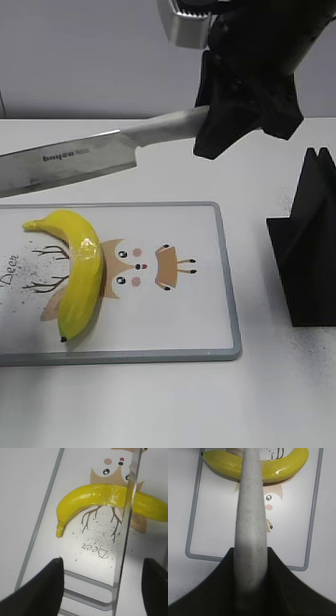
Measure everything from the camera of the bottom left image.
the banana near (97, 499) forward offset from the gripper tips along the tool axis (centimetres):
18.9
